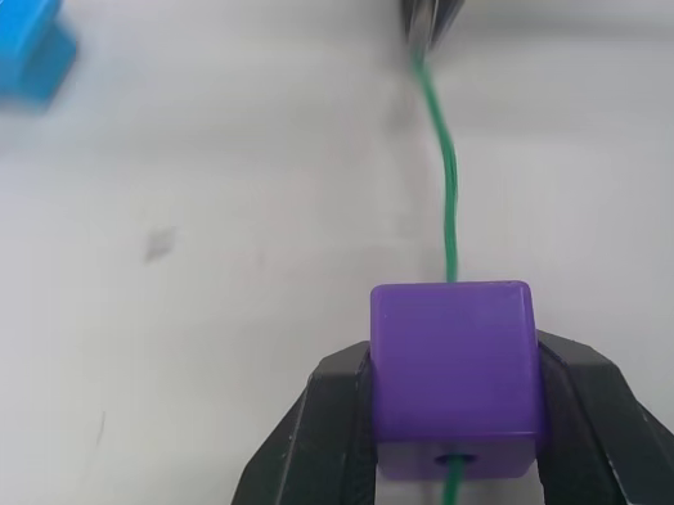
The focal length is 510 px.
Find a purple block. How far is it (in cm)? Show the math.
Position in the image: (454, 356)
Edge pixels: (454, 284), (459, 452)
Apparent size = √((459 − 454)² + (452 − 284)²) = 168 px
True size ≈ 2.8 cm
Distance = focal length × true size ÷ apparent size = 510 × 2.8 ÷ 168 = 8.5 cm
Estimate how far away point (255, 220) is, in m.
0.127
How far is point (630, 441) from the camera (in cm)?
6.4
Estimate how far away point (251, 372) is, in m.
0.109
